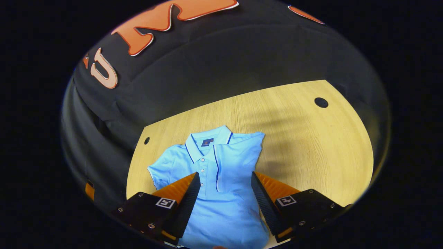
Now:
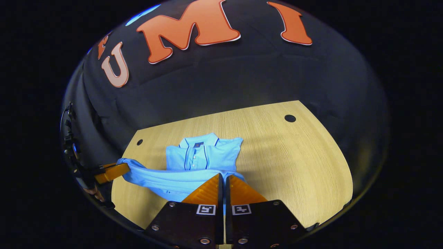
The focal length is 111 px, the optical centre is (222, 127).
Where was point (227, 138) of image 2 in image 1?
[243, 133]
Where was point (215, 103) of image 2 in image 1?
[223, 86]
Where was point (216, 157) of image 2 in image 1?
[230, 160]
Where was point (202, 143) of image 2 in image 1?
[212, 140]
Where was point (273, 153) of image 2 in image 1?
[304, 154]
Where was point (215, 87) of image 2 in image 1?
[220, 66]
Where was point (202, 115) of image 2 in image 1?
[212, 102]
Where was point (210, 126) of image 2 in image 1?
[222, 116]
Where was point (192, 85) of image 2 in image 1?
[189, 68]
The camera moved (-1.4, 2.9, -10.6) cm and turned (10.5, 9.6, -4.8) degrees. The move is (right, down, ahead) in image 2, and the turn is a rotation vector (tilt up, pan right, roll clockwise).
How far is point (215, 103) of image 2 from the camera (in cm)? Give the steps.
In image 1: (223, 86)
Lens distortion: too large to triangulate
Depth by eye ≈ 50.3 cm
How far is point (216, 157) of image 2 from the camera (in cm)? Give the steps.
In image 1: (230, 160)
Lens distortion: too large to triangulate
Depth by eye ≈ 34.7 cm
